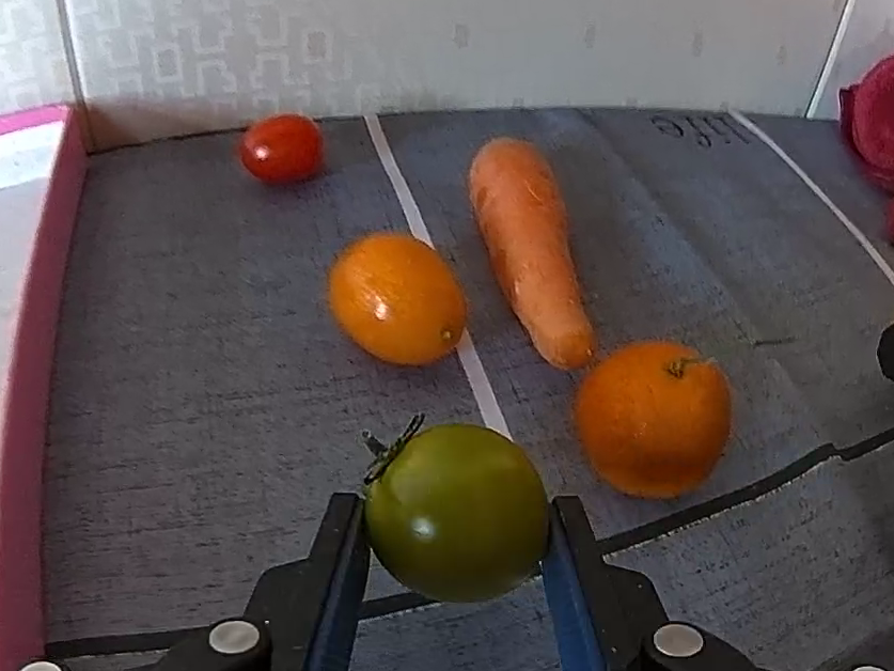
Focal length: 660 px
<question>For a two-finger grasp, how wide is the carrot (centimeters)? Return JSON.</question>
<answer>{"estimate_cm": 2.5}</answer>
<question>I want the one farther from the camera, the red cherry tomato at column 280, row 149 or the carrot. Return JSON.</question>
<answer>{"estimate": "red cherry tomato"}</answer>
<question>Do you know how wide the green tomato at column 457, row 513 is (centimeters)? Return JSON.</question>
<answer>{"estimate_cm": 3.2}</answer>
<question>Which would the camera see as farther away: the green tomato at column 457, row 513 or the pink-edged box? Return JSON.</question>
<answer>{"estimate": "pink-edged box"}</answer>
